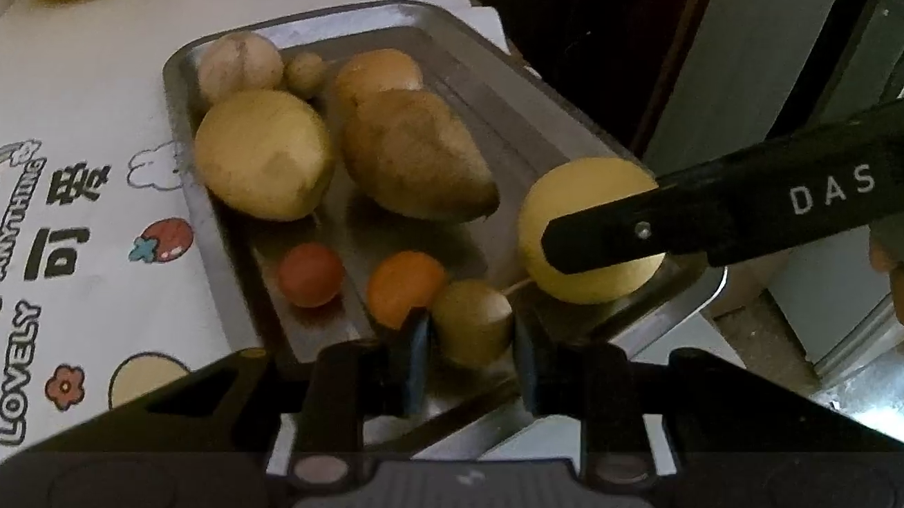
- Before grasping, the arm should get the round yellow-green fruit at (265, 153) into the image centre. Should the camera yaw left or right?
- left
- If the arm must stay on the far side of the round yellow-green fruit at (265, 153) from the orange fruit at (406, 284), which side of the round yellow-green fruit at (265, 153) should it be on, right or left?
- left
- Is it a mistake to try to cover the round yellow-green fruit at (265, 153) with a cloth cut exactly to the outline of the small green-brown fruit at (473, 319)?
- yes
